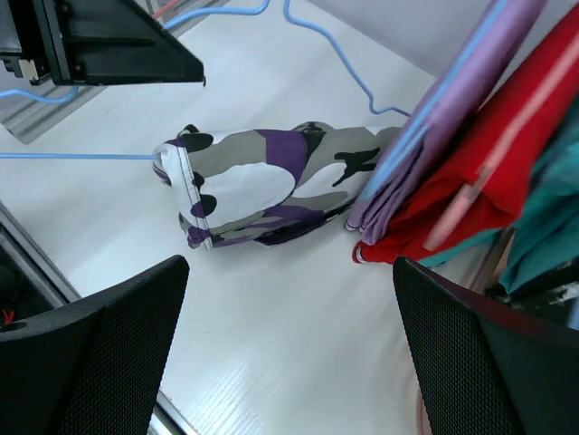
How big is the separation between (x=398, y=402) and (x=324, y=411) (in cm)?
9.1

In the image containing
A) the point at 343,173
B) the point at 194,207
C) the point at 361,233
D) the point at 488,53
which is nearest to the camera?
the point at 488,53

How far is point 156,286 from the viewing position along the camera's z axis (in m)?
0.117

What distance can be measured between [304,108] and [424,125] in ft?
1.309

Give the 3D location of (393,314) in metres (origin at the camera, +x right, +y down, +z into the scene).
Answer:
(0.133, 0.126, 0.473)

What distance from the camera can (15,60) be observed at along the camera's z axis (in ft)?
0.600

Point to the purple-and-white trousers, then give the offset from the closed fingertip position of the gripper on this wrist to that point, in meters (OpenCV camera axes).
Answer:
(258,177), offset (-0.031, -0.056, 0.179)

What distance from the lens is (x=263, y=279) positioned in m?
0.484

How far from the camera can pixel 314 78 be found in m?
0.661

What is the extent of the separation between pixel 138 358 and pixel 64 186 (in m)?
0.533

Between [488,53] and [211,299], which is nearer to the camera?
[488,53]

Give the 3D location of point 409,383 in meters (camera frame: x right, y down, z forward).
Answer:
(0.143, 0.203, 0.435)

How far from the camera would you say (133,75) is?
0.727ft

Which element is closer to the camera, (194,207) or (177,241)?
(194,207)

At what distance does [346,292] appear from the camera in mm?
482

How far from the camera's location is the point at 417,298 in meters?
0.122

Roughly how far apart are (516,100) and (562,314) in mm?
306

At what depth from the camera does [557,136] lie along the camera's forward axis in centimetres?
27.4

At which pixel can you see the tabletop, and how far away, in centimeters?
[298,362], 44.0 centimeters
